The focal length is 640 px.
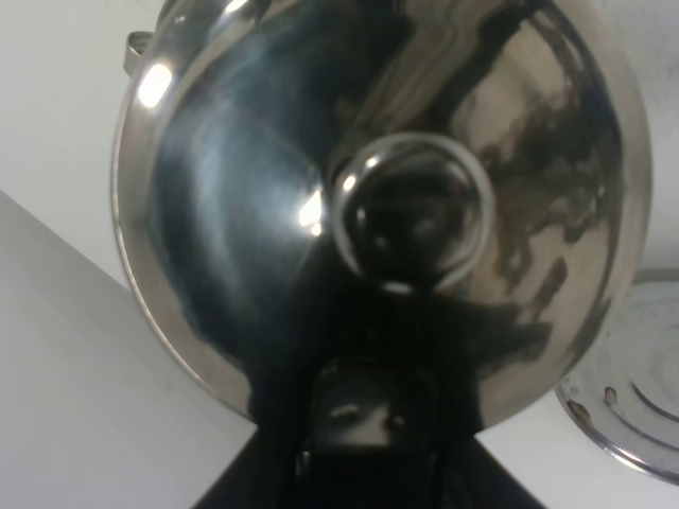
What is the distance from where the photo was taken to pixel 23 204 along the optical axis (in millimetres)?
414

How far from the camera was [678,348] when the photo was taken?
0.215m

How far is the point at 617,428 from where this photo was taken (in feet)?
0.784

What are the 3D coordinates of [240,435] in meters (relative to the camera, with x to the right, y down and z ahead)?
(-0.062, 0.115, 0.410)

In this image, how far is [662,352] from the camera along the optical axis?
21.9cm

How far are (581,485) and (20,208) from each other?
1.195 feet

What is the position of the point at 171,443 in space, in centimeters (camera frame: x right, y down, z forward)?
(-10.1, 11.6, 39.3)

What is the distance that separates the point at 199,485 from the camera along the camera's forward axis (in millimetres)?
386

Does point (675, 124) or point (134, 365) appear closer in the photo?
point (675, 124)

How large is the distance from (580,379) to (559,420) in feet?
0.132

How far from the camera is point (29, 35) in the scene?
0.306 meters

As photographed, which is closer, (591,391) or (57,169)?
(591,391)

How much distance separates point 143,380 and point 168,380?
1.5cm

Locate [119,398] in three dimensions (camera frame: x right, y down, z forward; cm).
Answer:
(-13.3, 8.9, 39.6)

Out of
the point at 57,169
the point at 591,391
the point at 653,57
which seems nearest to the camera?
the point at 653,57

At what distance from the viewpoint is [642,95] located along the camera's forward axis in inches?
7.05

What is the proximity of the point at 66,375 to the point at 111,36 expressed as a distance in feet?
0.698

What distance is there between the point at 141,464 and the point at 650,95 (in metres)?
0.330

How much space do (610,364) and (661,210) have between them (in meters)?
0.063

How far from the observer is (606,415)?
9.41 inches

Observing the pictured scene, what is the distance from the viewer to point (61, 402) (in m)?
0.383

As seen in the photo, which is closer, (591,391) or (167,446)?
(591,391)

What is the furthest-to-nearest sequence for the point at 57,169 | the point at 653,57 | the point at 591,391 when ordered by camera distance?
the point at 57,169
the point at 591,391
the point at 653,57
